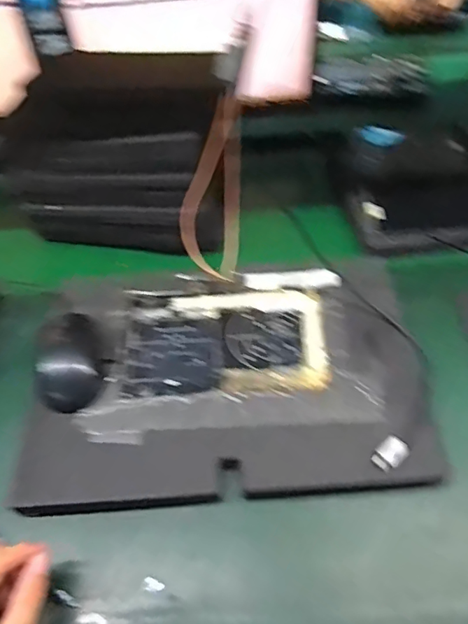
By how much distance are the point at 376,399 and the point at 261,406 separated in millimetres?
110

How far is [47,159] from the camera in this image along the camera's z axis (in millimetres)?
614

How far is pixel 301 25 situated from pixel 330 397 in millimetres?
536

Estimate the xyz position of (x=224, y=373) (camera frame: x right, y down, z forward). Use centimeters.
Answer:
(-1.0, 6.2, 50.8)

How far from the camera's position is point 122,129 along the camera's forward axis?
61.8cm

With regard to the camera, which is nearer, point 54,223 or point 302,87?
point 54,223

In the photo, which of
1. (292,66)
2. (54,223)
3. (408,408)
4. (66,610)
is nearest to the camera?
(66,610)

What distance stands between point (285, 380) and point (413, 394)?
0.403ft

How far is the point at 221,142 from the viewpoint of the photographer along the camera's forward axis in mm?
527

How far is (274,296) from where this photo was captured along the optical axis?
562 mm

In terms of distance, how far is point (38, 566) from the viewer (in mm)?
389

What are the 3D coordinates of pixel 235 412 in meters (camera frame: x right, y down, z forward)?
(0.002, 0.094, 0.474)

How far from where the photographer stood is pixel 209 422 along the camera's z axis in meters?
0.472

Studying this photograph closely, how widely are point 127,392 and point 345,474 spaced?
8.67 inches

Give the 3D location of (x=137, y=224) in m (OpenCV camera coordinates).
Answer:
(-0.126, -0.115, 0.639)

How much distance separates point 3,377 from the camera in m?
0.510

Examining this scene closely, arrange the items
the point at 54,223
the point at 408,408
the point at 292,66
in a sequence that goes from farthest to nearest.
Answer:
the point at 292,66 > the point at 54,223 > the point at 408,408

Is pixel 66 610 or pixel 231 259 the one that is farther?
pixel 231 259

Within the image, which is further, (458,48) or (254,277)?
(458,48)

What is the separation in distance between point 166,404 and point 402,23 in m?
1.063

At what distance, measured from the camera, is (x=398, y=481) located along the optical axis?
0.441 m

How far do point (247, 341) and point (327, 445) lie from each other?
0.443 ft

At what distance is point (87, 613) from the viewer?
415 mm
